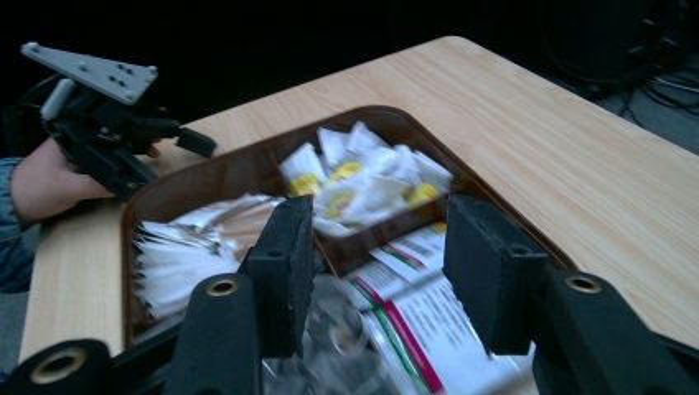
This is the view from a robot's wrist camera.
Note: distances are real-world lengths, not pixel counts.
1. How far do you reckon the point at (440, 227) is from the point at (353, 74)?
31.6 cm
2. Compute the depth of the point at (411, 369) in camera coordinates.
19.5 cm
3. the point at (347, 280) or the point at (678, 68) nearer to camera
the point at (347, 280)
4. Distance of the point at (591, 285) from the lens?
6.6 cm
5. For the point at (353, 74) and the point at (294, 181), which is farther from the camera?
the point at (353, 74)
6. Is the gap between the camera and the point at (440, 227) smaller than 10 cm? Yes or no?
no
